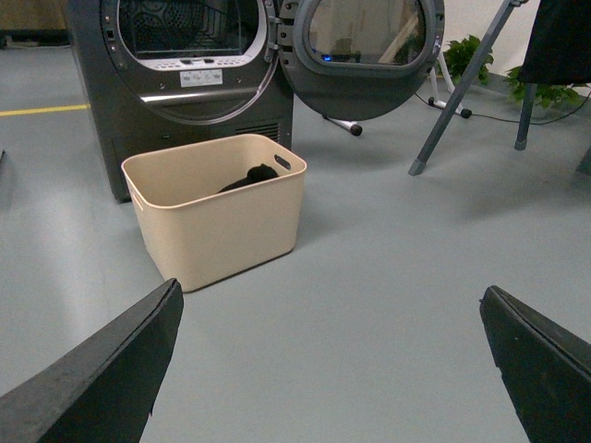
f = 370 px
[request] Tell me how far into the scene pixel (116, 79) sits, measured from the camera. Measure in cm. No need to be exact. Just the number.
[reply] 92
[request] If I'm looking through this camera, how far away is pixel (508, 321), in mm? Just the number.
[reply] 88
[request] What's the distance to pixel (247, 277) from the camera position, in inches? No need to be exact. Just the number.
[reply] 35
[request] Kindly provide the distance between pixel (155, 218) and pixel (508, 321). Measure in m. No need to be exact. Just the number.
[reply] 0.71
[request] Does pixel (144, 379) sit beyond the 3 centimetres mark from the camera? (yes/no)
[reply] Yes.
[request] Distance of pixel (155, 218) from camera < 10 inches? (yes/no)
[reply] No.
